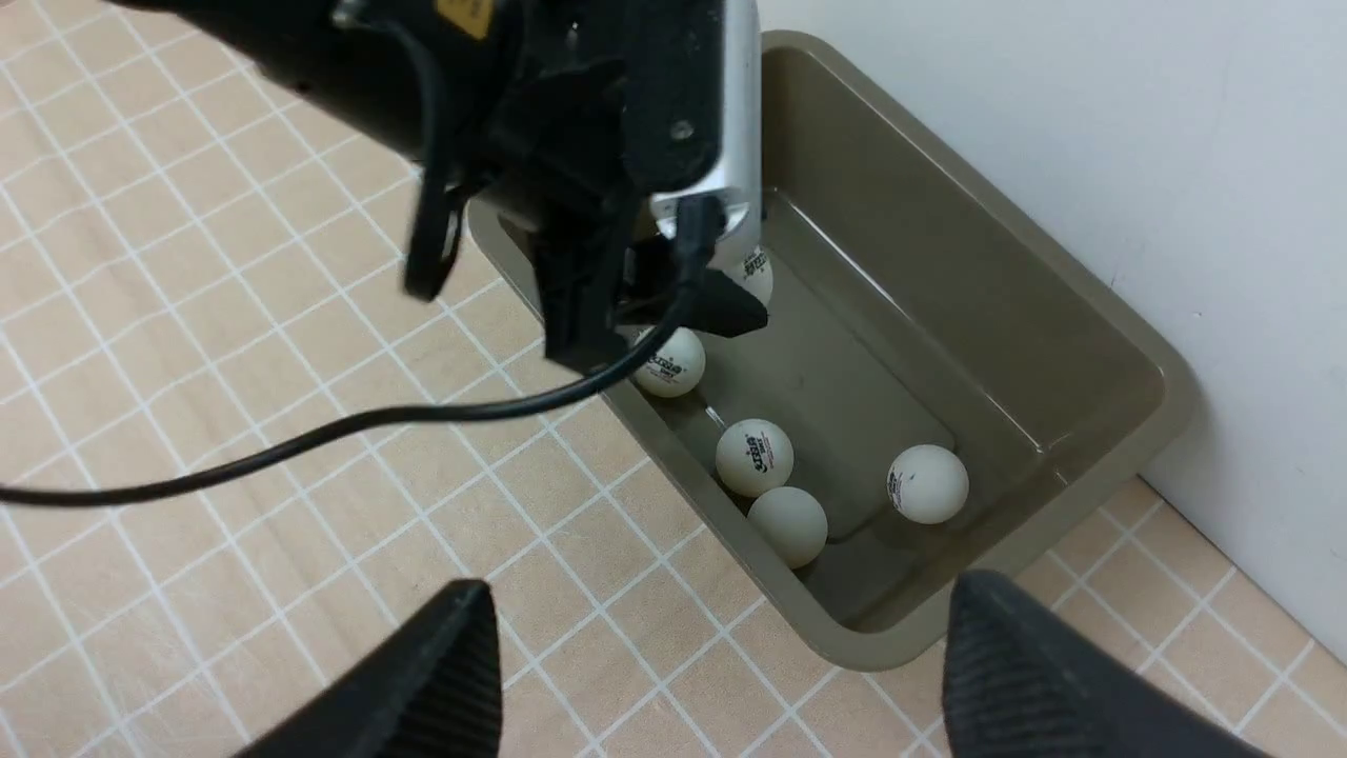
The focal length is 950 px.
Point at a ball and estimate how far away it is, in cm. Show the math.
Location: (928, 475)
Edges: (899, 455), (957, 513)
Size in pixels = √((957 - 899)² + (513 - 455)²) = 82 px
True size ≈ 3.9 cm
Distance from the camera = focal length · true size / size in pixels = 950 · 3.9 / 82 = 45.2 cm
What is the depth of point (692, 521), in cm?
49.1
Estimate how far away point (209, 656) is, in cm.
44.7
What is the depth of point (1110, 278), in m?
0.47
